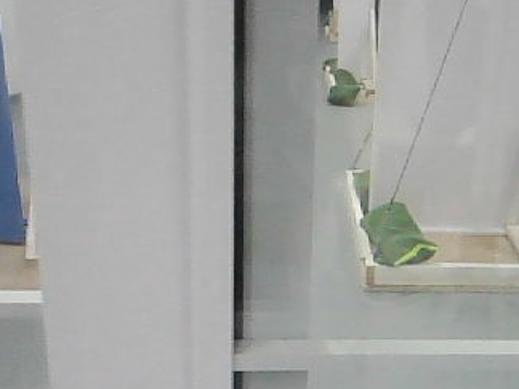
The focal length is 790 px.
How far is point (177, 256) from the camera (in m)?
0.343
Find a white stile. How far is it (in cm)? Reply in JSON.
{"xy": [125, 184], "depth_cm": 32.6}
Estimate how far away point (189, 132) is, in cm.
32.3
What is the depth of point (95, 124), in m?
0.317
